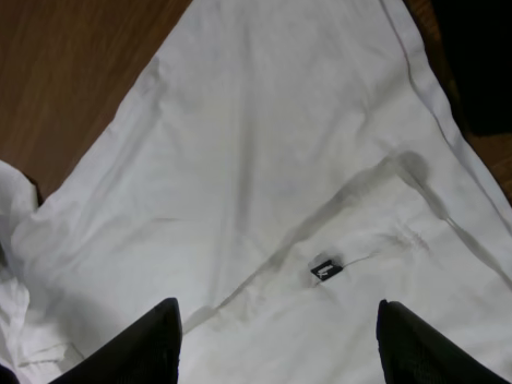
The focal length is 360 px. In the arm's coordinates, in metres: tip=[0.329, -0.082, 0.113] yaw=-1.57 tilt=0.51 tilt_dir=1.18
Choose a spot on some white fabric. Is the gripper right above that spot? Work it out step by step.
White fabric: pixel (280, 154)
Spot straight below the gripper: (387, 202)
Offset right in the image ≈ -0.071 m
Offset up in the image ≈ 0.022 m
Image right, in the arm's axes = (cos(yaw), sin(yaw)) = (cos(-1.57), sin(-1.57)) = (0.001, -1.000)
Image up, in the arm's axes = (-sin(yaw), cos(yaw)) = (1.000, 0.001)
Move = offset right × image right + offset up × image up = -0.071 × (0.001, -1.000) + 0.022 × (1.000, 0.001) = (0.022, 0.071) m
New position = tip + move = (0.329, -0.082) + (0.022, 0.071) = (0.351, -0.011) m
Distance to move = √(0.022² + 0.071²) = 0.074 m
Lined up (within 0.02 m)? 0.074 ≥ 0.02, so no
